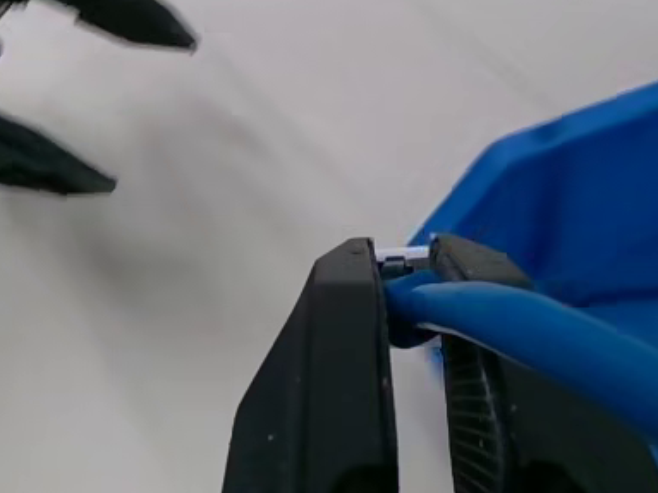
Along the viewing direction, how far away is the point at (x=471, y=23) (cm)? Maybe 36.7 cm.
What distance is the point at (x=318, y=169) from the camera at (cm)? About 31.9 cm.
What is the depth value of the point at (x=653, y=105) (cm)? Roughly 19.8 cm.
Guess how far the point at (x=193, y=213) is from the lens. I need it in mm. About 310 mm.
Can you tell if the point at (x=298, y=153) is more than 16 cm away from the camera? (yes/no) Yes.
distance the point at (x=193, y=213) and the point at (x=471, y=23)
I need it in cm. Best guess: 18.7 cm.
